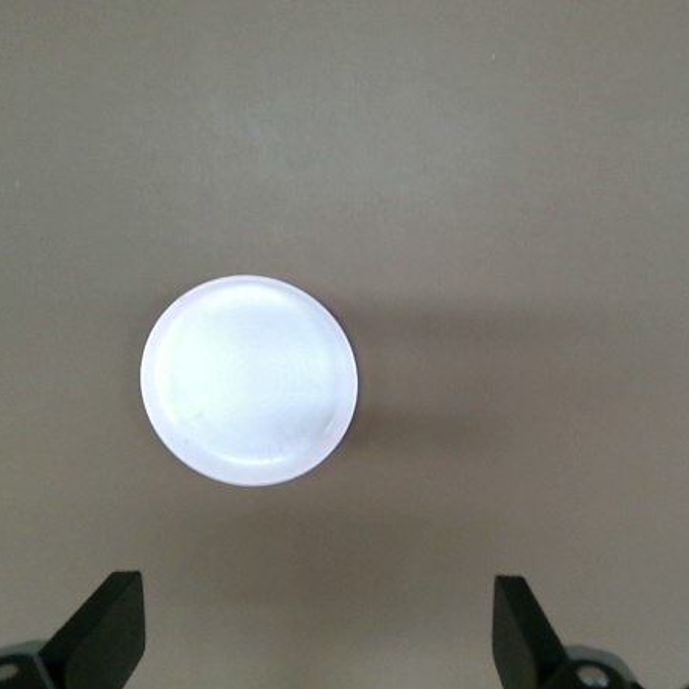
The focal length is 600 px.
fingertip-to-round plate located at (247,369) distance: 14.7 inches
